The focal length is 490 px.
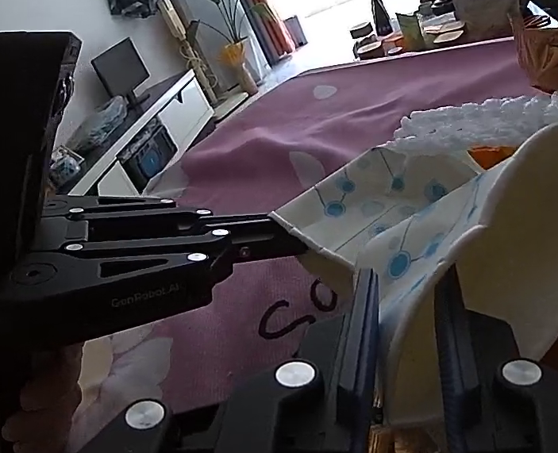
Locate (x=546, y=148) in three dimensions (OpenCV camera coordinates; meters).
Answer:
(0.066, -0.019, 0.107)

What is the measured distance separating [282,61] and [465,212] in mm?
3741

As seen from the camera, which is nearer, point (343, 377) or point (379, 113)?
point (343, 377)

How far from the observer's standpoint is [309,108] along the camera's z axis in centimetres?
43.3

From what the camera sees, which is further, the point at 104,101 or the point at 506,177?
the point at 104,101

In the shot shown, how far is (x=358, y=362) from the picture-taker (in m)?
0.09

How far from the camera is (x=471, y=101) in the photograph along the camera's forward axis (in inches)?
12.08

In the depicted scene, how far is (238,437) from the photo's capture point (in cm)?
7.0

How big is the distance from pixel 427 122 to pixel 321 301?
0.10m

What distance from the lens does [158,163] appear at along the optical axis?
2419 mm

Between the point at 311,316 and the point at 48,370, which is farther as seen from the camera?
the point at 311,316

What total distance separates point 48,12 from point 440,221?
2.79 metres

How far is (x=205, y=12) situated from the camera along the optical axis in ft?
10.35

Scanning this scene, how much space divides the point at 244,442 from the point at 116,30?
3189mm

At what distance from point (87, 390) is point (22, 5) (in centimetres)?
255.3

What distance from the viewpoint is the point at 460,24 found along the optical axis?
99.2 cm

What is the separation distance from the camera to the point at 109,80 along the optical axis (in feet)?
8.49

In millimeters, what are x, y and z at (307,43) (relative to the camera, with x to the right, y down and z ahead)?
(197, -1491, 3795)

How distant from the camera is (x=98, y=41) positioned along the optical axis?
2.65m

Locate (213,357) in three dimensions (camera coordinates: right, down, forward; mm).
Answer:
(-34, 63, 229)

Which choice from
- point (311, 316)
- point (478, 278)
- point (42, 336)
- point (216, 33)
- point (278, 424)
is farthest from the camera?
point (216, 33)

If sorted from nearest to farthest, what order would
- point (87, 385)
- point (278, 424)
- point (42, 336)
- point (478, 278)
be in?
1. point (278, 424)
2. point (478, 278)
3. point (42, 336)
4. point (87, 385)
